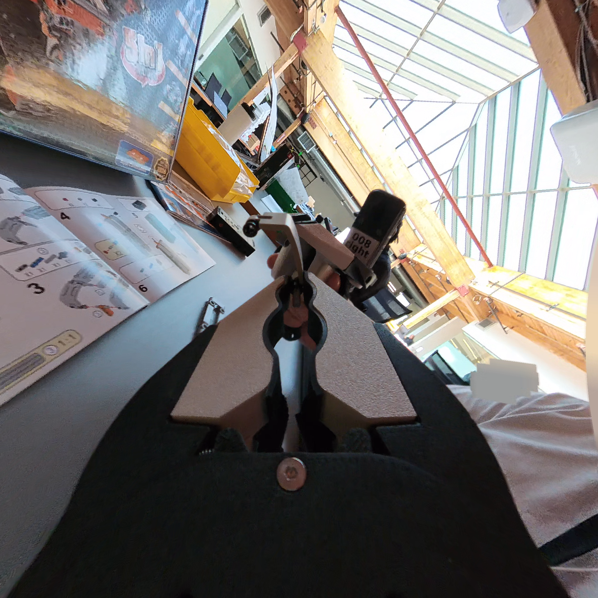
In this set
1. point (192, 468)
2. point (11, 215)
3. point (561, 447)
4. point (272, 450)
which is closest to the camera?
point (192, 468)

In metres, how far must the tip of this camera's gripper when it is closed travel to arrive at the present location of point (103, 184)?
0.280

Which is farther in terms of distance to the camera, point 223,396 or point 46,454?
point 46,454

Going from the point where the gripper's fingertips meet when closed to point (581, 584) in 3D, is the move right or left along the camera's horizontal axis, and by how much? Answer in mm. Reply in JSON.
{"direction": "right", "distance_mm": 209}

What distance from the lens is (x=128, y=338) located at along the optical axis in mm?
189

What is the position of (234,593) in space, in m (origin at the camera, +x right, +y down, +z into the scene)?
(-0.009, 0.044, 0.037)

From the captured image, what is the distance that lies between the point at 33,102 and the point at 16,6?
2.02 inches

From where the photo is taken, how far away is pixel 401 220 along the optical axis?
283 mm

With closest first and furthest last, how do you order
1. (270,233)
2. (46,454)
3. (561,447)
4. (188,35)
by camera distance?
(46,454), (561,447), (188,35), (270,233)

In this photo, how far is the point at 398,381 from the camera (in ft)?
0.240

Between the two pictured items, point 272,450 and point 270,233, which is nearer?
point 272,450

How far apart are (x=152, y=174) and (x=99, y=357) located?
0.865 ft

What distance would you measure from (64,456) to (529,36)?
3.251 meters

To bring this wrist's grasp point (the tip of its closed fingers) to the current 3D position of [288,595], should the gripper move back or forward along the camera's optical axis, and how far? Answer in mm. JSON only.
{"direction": "back", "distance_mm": 116}

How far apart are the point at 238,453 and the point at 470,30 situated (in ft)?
23.266

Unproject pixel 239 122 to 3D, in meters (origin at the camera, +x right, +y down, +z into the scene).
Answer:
(-0.218, -0.653, 0.927)

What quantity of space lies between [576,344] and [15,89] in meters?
6.078

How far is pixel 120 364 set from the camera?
0.171 m

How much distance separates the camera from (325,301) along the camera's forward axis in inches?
4.25

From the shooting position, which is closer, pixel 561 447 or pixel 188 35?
pixel 561 447

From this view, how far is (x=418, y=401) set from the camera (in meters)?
0.068

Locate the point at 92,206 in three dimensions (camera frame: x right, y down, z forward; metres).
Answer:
(-0.192, -0.086, 0.234)

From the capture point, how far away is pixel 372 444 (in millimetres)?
60

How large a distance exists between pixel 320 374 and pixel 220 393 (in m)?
0.029

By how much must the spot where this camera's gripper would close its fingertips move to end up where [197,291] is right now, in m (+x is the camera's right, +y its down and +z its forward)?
(-0.122, 0.005, 0.153)

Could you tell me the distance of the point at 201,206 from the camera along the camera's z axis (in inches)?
19.87

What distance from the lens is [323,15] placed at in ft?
16.192
